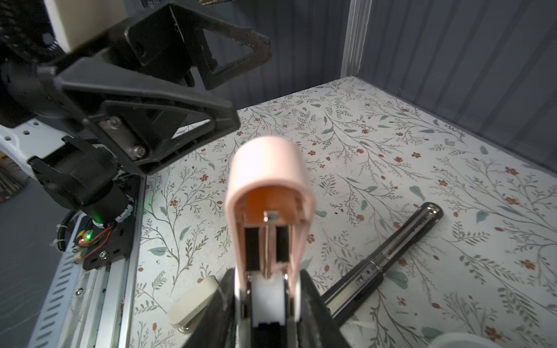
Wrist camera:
The distance from the camera to pixel [341, 286] is 9.6 inches.
The distance from the camera to pixel [229, 66] is 6.7 inches.
The distance from the camera to pixel [234, 214] is 2.4 inches.
The distance from the camera to pixel [474, 197] is 13.0 inches.
The distance from the camera to pixel [209, 186] is 16.3 inches.
The distance from the camera to pixel [406, 229] is 10.9 inches.
